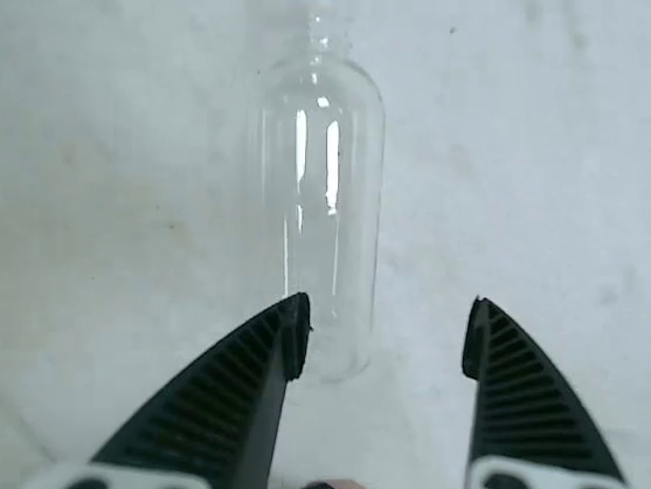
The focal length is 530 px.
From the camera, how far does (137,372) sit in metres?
0.21

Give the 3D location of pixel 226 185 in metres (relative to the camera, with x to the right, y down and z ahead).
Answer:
(-0.036, -0.022, 0.195)

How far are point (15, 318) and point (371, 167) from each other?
15.0 centimetres

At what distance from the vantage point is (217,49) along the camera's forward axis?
0.18 m

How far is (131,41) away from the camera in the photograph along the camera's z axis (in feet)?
0.60

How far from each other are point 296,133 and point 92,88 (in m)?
0.07

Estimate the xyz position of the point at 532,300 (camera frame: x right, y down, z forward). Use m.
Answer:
(0.080, 0.021, 0.200)

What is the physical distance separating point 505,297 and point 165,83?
0.15 meters

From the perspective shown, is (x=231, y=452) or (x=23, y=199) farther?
(x=23, y=199)

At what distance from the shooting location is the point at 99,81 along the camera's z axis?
188 millimetres

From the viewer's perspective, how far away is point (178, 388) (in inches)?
3.85

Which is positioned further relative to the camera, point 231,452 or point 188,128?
point 188,128

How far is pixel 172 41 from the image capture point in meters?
0.18

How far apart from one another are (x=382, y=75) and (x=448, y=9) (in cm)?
3.0

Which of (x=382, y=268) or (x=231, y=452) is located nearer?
(x=231, y=452)

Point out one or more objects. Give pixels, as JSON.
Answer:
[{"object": "clear bottle", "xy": [319, 199]}]

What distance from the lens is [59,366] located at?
216 millimetres

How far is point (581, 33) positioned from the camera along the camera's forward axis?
175mm
